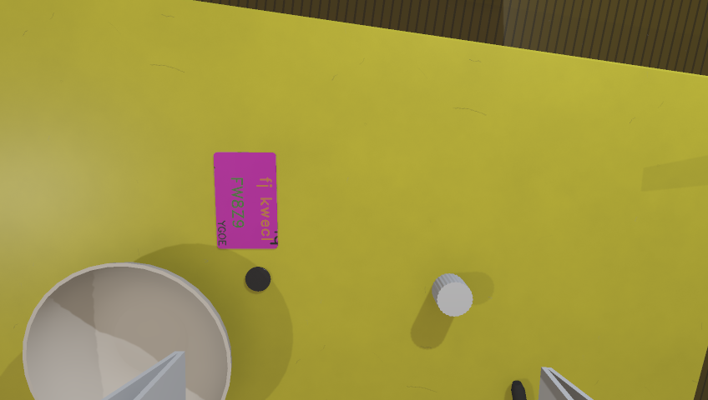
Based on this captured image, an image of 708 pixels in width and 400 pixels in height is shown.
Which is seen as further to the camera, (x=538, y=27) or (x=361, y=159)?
(x=538, y=27)

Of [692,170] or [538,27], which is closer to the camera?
[692,170]

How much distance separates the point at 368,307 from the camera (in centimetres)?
40.0

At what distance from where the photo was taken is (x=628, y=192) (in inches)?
15.22

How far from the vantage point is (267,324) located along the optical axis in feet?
1.316

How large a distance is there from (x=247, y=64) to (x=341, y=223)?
159 mm

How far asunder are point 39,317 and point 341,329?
0.818 feet

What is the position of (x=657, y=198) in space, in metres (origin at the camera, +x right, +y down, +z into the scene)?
(0.270, -0.001, 0.388)

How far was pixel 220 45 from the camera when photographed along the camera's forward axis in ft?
1.202

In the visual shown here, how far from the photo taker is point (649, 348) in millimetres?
407

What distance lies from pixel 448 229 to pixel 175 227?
0.798 feet

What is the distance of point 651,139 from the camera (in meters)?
0.380

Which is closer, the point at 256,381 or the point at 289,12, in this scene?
the point at 256,381

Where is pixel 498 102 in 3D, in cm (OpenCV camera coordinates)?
(12.4, -8.4, 37.5)

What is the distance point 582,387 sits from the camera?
1.352 feet

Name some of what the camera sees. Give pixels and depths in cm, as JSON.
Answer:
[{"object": "bowl", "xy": [123, 333], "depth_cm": 39.7}, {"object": "cap", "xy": [452, 295], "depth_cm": 37.3}, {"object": "card", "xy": [245, 200], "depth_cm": 38.4}, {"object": "coin", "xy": [258, 278], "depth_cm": 39.3}]

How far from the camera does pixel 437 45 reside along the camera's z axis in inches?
14.48

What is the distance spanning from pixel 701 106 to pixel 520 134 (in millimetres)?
158
